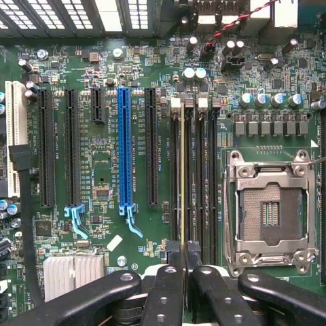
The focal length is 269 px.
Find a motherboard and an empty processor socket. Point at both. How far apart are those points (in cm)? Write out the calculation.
Motherboard: pixel (98, 170), depth ≈ 21.3 cm
Empty processor socket: pixel (271, 207), depth ≈ 21.6 cm
Difference in the image plane ≈ 14.2 cm
Depth difference = 21.6 − 21.3 = 0.3 cm
Total distance = √(difference in the image plane² + depth difference²) = √(14.2² + 0.3²) = 14.2 cm
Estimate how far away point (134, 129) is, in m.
0.214
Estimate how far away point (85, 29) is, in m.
0.199
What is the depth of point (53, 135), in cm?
21.0
